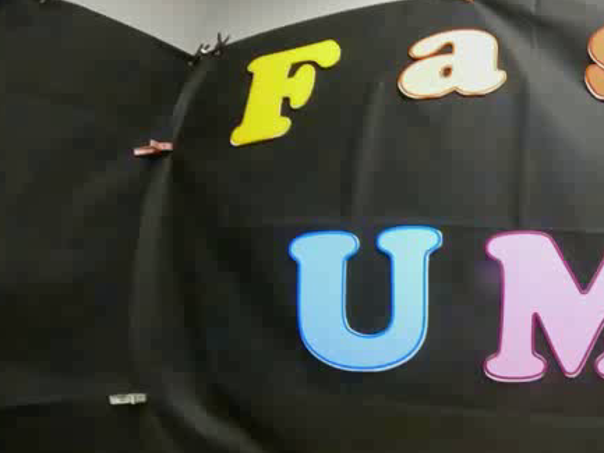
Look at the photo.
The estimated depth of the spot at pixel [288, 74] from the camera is 122.3 centimetres.
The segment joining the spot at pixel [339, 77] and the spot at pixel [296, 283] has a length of 58.4 centimetres.
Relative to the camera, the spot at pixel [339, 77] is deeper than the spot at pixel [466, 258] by 30.6 centimetres.
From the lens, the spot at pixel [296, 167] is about 109.5 centimetres away.
